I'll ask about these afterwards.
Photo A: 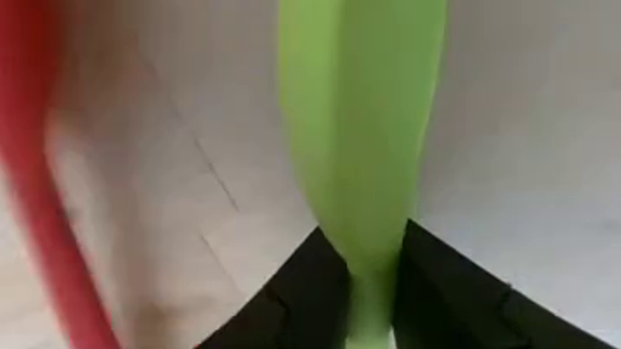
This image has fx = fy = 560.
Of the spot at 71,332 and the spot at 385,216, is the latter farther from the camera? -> No.
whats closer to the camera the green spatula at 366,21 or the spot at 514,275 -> The green spatula at 366,21.
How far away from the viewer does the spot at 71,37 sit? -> Approximately 9.1 cm.
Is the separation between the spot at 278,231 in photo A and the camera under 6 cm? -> No.
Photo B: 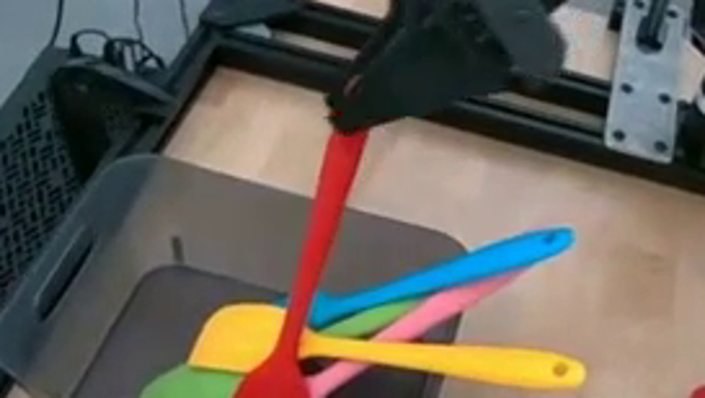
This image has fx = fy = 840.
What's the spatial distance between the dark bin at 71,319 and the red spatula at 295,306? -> Approximately 12.7 cm.
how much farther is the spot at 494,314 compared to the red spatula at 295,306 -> Approximately 10.1 cm.
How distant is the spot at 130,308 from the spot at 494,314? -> Approximately 20.7 cm.
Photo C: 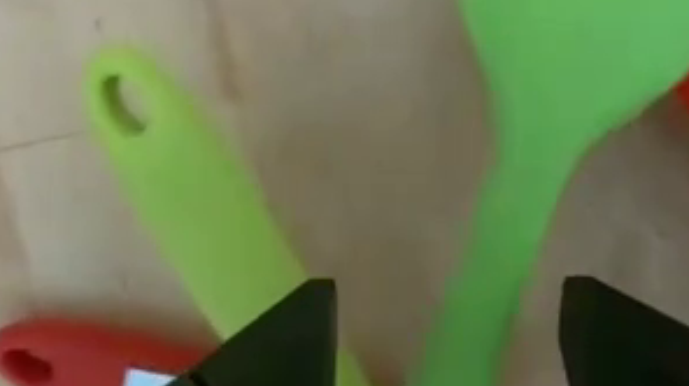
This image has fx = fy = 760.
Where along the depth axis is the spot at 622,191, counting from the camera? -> Approximately 14.0 cm.
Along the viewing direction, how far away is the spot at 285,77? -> Approximately 14.1 cm.
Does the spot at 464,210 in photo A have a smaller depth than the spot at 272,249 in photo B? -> Yes.
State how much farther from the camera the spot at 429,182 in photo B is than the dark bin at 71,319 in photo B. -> Approximately 11.9 cm.
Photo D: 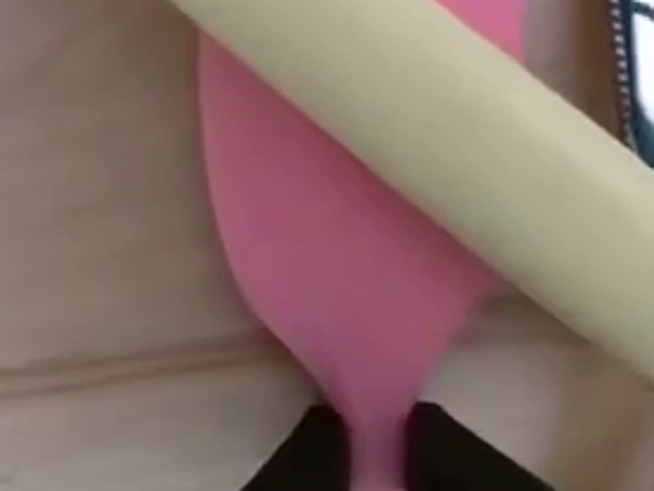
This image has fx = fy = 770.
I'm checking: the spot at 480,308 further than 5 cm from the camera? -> Yes.
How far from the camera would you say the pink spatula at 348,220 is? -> Approximately 10.2 cm.
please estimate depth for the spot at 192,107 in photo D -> Approximately 9.9 cm.
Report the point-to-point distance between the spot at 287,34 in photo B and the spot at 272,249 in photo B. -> Approximately 22.1 cm.
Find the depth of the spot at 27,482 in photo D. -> Approximately 10.4 cm.
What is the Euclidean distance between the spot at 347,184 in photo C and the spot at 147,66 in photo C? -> Approximately 4.4 cm.
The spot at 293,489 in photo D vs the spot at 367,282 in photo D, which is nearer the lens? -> The spot at 293,489 in photo D.
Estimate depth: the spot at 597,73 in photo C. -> Approximately 10.9 cm.
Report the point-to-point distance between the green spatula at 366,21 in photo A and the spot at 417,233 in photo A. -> Approximately 3.9 cm.
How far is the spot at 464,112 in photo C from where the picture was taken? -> Approximately 13.9 cm.
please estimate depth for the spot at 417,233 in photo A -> Approximately 9.6 cm.
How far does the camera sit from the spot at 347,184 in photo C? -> Approximately 14.5 cm.
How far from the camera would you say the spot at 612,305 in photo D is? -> Approximately 8.2 cm.
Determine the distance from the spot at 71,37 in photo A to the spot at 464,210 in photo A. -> Approximately 7.8 cm.
